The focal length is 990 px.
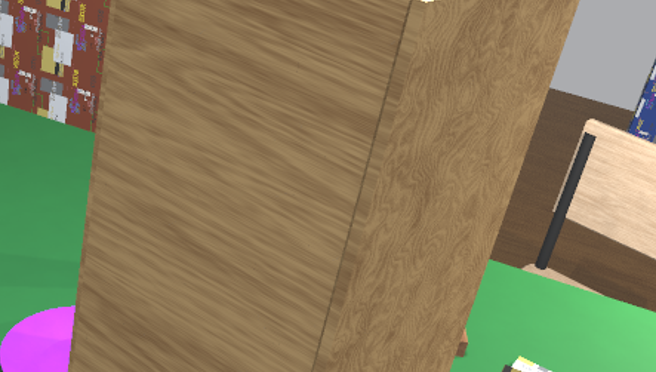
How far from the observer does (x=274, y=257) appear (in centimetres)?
67.3

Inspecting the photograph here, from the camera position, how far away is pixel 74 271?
1293mm

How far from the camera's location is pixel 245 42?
641mm

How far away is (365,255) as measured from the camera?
0.651 metres

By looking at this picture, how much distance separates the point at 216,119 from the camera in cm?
67.0

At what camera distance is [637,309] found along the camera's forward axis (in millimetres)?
1554

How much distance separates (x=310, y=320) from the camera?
669 millimetres

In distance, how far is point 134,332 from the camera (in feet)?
2.539

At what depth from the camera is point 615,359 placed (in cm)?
140.4

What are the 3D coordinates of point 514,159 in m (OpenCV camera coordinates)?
(0.153, -0.022, 0.831)
